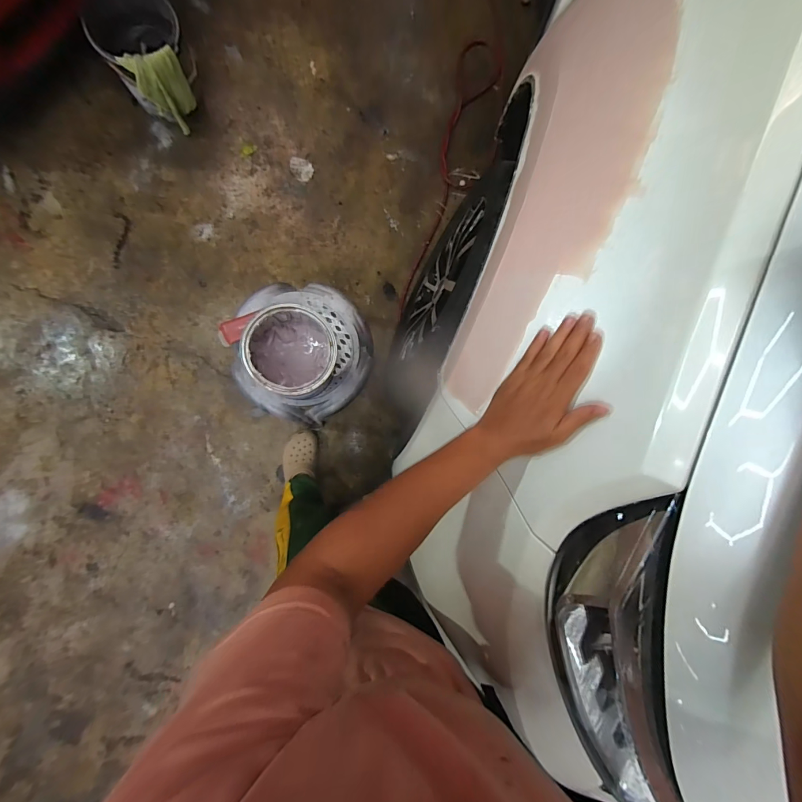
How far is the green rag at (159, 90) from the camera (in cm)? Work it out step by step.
Endpoints: (125, 53), (189, 135)
True span ≈ 30.1 cm
Span in the image = √((189 − 125)² + (135 − 53)²) = 104 px
Focal length ≈ 370 px
Distance = focal length × true span / span in the image = 370 × 30.1 / 104 = 107.1 cm
